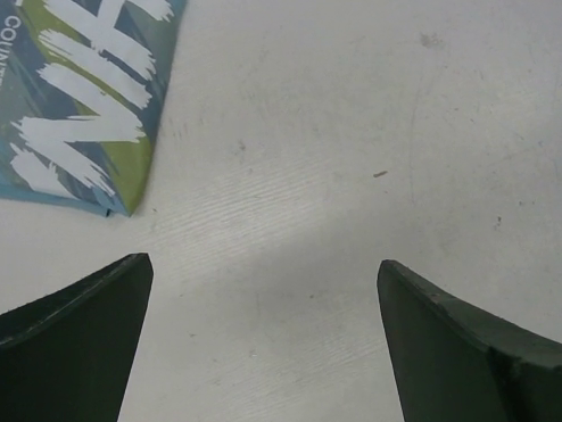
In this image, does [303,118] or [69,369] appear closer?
[69,369]

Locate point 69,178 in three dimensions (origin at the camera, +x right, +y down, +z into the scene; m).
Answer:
(-0.178, -0.028, 0.373)

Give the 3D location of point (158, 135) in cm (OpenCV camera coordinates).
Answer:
(-10.9, -6.7, 40.0)

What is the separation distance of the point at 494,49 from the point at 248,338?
0.339 m

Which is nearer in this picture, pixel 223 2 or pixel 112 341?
pixel 112 341

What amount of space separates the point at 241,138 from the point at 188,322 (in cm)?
17.0

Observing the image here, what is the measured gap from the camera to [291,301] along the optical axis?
39.3cm

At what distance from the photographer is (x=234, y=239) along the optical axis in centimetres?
39.6

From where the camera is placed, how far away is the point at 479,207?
0.397 meters

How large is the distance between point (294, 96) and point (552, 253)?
26.8cm

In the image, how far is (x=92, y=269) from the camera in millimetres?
394

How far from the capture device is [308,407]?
38.9 cm

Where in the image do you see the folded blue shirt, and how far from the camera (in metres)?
(52, 64), 0.383 metres

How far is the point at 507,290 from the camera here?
39.3 centimetres

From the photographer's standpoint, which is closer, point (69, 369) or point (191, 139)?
point (69, 369)

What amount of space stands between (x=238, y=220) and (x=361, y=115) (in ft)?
0.471

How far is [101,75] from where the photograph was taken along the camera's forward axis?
0.376m

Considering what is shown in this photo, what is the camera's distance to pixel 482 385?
0.235 ft
